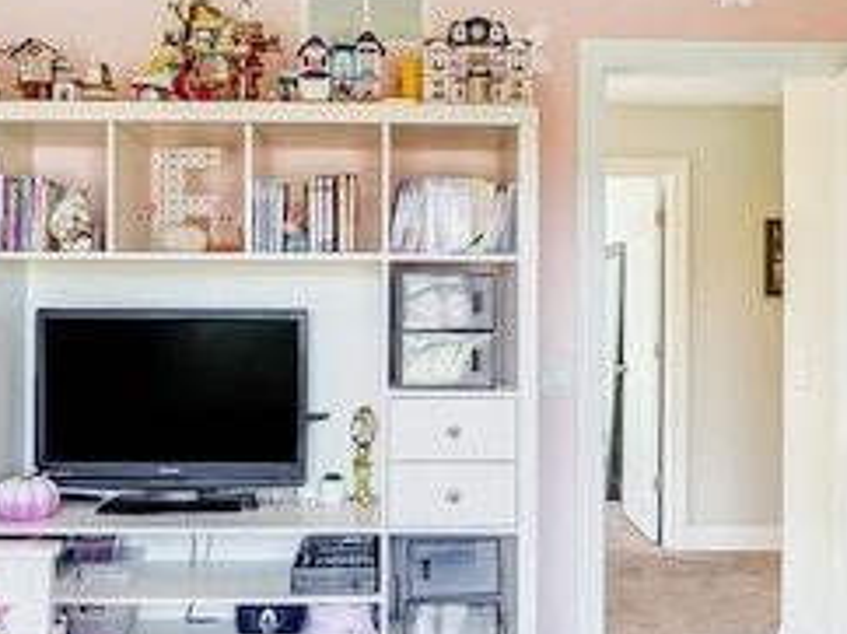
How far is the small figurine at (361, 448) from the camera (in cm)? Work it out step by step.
Edge pixels: (364, 405), (363, 503)
Actual span ~ 28.8 cm
Apparent span = sqrt((364 - 363)**2 + (503 - 405)**2) = 98 px
Focal length ~ 920 px
Distance from the camera = focal length * actual span / apparent span = 920 * 28.8 / 98 = 270.4 cm
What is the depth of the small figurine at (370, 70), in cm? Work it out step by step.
Edge pixels: (369, 30), (368, 100)
Actual span ~ 18.9 cm
Apparent span = sqrt((369 - 368)**2 + (100 - 30)**2) = 70 px
Distance from the camera = focal length * actual span / apparent span = 920 * 18.9 / 70 = 248.4 cm
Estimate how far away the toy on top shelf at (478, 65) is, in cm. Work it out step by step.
Edge pixels: (422, 58), (534, 58)
Actual span ~ 30.2 cm
Apparent span = 534 - 422 = 112 px
Distance from the camera = focal length * actual span / apparent span = 920 * 30.2 / 112 = 248.1 cm
